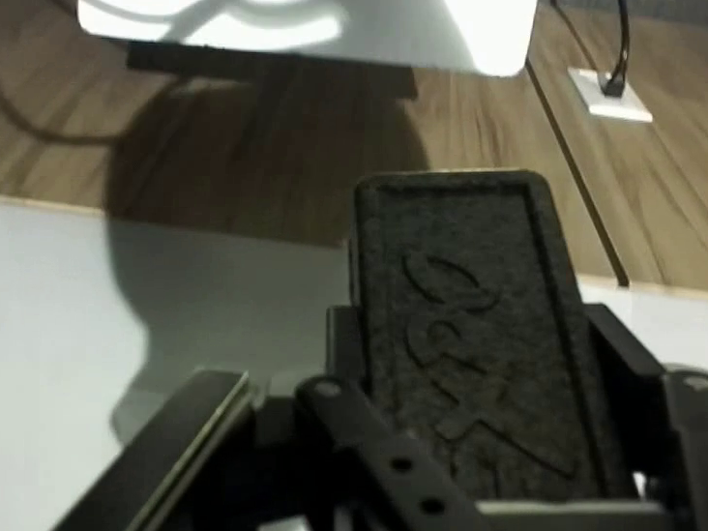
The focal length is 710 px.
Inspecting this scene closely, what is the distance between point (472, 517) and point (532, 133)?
77.8 cm

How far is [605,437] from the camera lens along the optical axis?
0.14 m

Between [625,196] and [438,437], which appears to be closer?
[438,437]

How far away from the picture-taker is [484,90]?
90.3cm

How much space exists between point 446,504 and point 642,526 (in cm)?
2.7

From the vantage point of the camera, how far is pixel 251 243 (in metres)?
0.60

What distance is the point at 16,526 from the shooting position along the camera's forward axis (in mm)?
380

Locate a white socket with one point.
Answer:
(610, 96)

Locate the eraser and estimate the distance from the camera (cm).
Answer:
(470, 287), 15.7 cm

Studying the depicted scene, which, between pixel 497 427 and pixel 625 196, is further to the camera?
pixel 625 196

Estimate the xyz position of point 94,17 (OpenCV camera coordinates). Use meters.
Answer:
(-0.175, -0.167, 0.480)

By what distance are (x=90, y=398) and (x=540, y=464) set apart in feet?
1.25

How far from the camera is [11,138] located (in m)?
0.69

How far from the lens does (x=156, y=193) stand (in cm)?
64.6

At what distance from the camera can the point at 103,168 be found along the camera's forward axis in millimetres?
670

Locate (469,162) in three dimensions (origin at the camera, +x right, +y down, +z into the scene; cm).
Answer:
(12.1, -10.8, 74.5)

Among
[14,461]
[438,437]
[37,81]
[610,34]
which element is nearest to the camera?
[438,437]

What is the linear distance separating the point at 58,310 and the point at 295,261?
18.5cm

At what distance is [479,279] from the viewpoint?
0.16m
